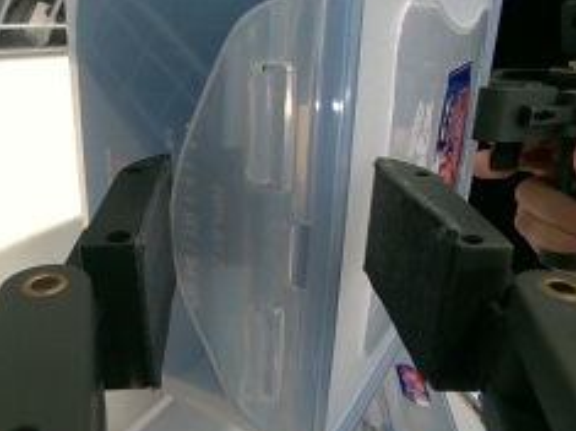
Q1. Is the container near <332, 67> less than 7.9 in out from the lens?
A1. Yes.

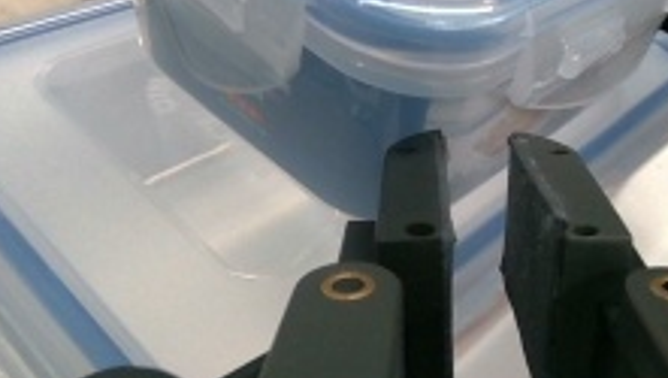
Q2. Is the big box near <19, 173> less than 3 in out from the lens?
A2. No.

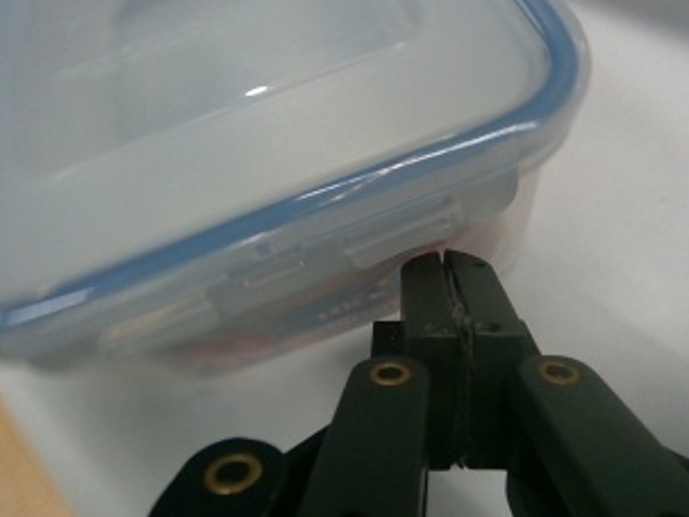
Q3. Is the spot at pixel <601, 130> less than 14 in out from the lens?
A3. Yes.

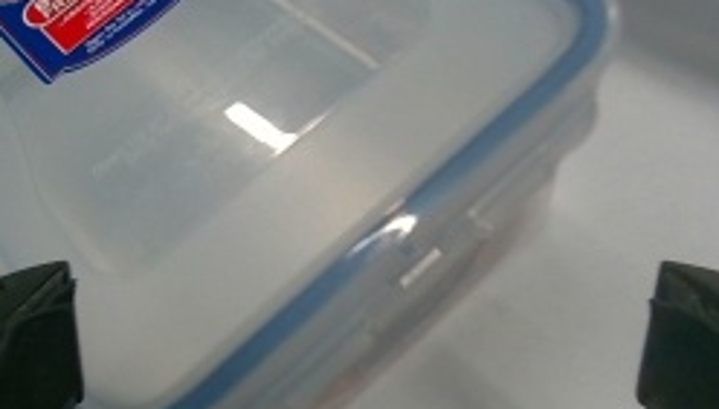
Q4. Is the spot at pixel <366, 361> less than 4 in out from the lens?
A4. No.

